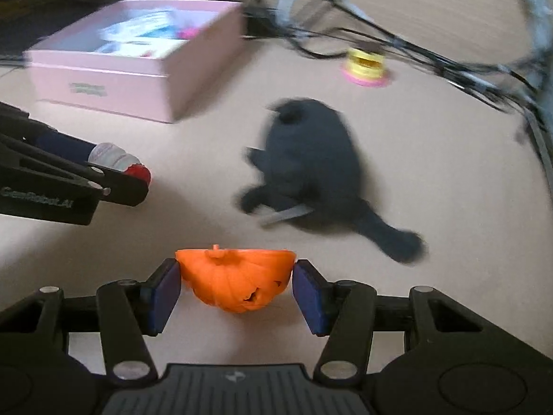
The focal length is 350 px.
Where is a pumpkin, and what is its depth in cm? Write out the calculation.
Pixel: (229, 279)
Edge pixels: (230, 312), (236, 248)
Size in the image = sqrt((236 - 230)^2 + (312 - 248)^2) = 64 px
Physical size ≈ 2.6 cm
Depth = focal length * physical size / size in the image = 350 * 2.6 / 64 = 14.2 cm
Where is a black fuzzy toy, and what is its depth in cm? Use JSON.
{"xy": [310, 168], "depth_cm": 19.3}
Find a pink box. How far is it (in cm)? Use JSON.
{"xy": [66, 66], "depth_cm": 32.6}
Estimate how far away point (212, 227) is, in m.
0.23
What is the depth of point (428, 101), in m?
0.36
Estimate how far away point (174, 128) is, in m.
0.32
